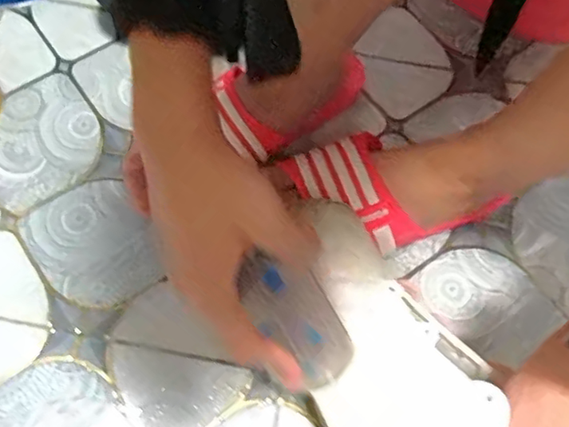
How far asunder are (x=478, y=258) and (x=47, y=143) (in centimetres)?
36.9

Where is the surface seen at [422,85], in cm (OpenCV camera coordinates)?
(12.8, -12.2, 54.5)

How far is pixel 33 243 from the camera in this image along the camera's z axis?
41.4 centimetres

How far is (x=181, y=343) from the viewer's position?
40.7 cm

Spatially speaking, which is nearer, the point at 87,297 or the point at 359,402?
the point at 359,402

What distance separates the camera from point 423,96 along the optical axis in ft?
1.80

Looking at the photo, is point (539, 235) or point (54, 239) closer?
point (54, 239)

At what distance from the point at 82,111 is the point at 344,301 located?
280 mm

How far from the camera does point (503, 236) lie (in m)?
0.49

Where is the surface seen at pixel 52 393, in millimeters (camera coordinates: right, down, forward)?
(-164, 127, 377)

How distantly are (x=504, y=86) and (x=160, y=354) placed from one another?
396 mm

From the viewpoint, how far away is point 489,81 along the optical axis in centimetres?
55.3

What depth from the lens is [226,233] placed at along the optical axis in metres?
0.28

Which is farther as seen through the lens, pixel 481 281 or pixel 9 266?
pixel 481 281

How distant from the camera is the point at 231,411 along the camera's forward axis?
0.40 meters

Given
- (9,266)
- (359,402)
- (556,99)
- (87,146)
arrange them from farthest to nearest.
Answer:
(87,146), (9,266), (359,402), (556,99)

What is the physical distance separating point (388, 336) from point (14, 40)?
0.41m

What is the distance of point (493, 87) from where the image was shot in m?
0.55

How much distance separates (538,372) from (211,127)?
0.21 meters

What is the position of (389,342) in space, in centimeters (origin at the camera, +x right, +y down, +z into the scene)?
(5.7, 7.3, 33.0)

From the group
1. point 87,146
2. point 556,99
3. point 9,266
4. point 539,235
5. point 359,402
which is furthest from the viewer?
point 539,235

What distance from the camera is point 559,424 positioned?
299 millimetres

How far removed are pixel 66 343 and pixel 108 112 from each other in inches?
7.92
